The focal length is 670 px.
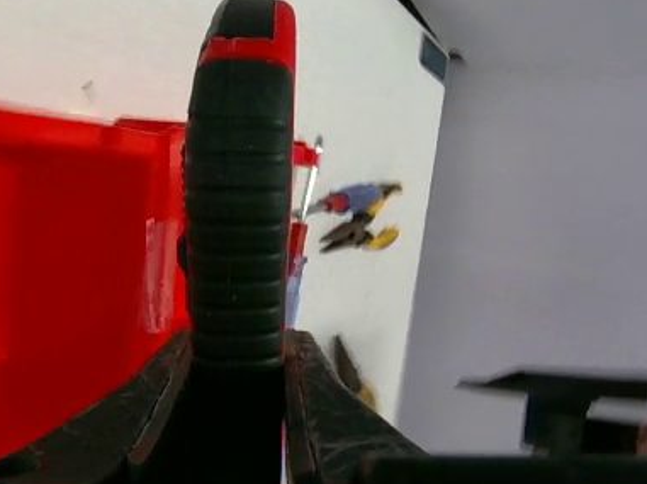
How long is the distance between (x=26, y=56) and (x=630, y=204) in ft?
2.424

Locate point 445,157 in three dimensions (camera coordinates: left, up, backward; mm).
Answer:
(-163, 114, -923)

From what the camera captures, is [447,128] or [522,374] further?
[447,128]

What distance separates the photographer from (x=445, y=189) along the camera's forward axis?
36.32 inches

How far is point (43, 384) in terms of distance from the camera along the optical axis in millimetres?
275

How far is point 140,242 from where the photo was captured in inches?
10.02

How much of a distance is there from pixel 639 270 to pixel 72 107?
72.1 centimetres

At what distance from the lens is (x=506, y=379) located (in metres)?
0.487

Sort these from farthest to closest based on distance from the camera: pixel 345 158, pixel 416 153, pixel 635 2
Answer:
pixel 416 153 > pixel 635 2 > pixel 345 158

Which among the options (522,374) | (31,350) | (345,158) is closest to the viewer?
(31,350)

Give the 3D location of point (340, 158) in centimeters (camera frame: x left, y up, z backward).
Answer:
(-1.4, 7.3, -59.5)

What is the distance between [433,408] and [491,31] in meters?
0.489

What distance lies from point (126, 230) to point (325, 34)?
0.328 metres

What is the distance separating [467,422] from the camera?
90.4cm

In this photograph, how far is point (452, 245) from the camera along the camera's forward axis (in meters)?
0.917

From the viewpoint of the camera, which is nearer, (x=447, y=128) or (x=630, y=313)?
(x=630, y=313)

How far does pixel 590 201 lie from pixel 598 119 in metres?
0.099

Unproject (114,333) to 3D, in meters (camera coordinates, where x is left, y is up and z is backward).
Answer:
(0.085, -0.037, -0.263)

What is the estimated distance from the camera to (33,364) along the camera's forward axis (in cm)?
28.2

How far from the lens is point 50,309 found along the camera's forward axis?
0.277 meters

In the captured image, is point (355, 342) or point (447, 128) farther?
point (447, 128)

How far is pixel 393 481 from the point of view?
0.109ft

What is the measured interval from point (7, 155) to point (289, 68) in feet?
0.682
